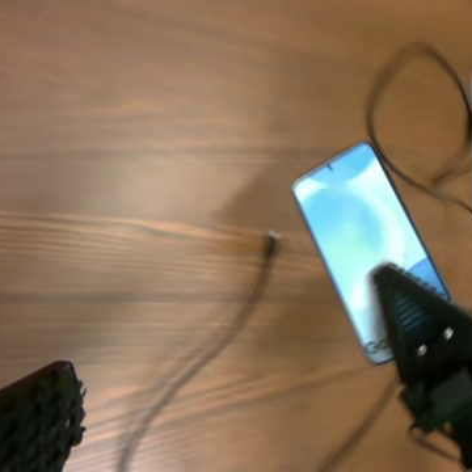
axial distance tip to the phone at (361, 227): 22.4 centimeters
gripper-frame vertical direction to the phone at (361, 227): down
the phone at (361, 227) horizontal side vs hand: right
